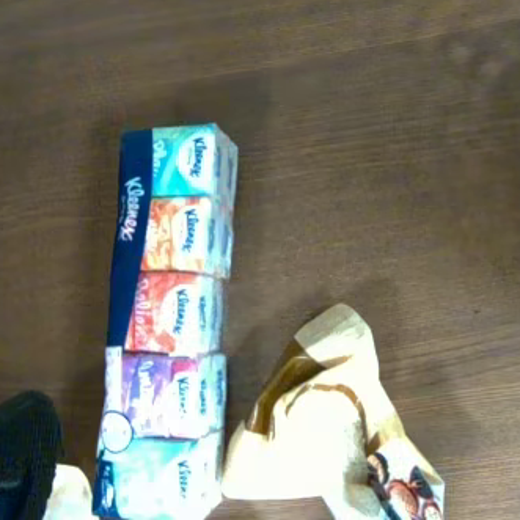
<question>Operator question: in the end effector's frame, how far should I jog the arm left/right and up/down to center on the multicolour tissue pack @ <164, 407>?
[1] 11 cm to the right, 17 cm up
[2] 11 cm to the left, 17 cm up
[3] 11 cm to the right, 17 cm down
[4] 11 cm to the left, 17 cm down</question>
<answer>[4]</answer>
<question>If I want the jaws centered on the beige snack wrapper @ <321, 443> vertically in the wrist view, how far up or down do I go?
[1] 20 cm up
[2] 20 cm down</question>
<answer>[2]</answer>
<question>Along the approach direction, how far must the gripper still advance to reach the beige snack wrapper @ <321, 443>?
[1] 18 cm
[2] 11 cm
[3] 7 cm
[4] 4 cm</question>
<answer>[1]</answer>
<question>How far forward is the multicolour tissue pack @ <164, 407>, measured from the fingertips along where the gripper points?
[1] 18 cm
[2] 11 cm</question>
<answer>[1]</answer>
